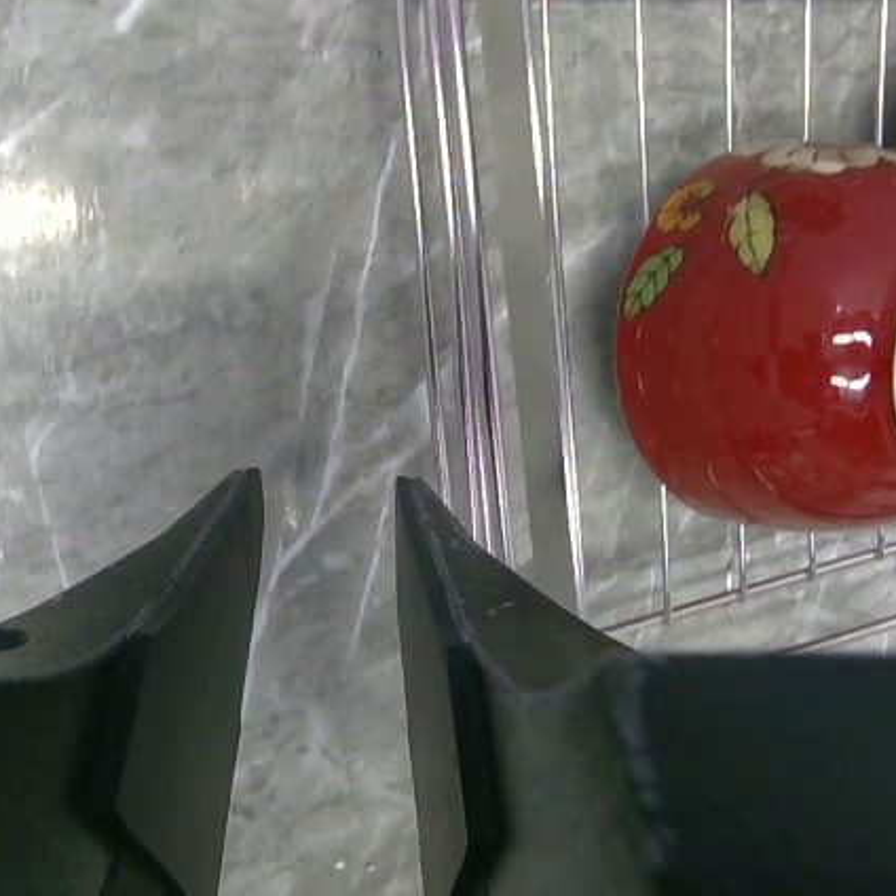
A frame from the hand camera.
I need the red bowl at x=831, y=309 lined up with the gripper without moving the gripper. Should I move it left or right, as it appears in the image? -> Left.
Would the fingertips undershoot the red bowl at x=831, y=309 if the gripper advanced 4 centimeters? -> Yes.
